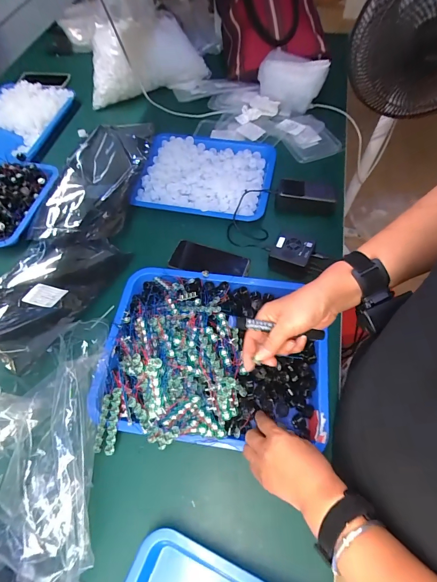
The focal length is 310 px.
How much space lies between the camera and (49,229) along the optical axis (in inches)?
27.05

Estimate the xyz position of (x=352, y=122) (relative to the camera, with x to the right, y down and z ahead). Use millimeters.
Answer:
(378, -474, 867)

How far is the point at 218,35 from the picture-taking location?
862 millimetres

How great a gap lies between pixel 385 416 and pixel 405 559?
11.4cm

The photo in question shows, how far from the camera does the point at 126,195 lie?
70.9cm

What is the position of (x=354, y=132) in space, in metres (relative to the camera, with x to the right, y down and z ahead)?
(0.393, -0.458, 0.888)

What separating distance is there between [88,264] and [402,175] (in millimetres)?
1402

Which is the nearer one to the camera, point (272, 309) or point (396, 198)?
point (272, 309)

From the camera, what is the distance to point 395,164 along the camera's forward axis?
4.344 ft

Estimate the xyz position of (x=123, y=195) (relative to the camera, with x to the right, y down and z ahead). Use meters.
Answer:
(-0.216, -0.216, 0.699)

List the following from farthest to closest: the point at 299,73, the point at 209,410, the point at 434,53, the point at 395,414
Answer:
the point at 299,73
the point at 434,53
the point at 209,410
the point at 395,414

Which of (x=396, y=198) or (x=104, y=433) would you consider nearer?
(x=104, y=433)

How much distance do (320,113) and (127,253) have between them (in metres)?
0.651

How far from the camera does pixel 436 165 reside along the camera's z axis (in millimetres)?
1401

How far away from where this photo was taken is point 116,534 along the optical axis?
439 mm

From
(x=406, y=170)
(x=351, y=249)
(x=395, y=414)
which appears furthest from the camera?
(x=351, y=249)

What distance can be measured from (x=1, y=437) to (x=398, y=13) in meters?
1.018

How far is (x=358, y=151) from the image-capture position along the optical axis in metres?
0.932

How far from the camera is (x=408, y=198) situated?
1496 millimetres

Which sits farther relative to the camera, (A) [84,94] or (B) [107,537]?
(A) [84,94]

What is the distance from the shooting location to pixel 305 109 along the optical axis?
0.837m

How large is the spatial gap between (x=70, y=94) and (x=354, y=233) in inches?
51.82

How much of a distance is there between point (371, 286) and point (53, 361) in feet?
1.628
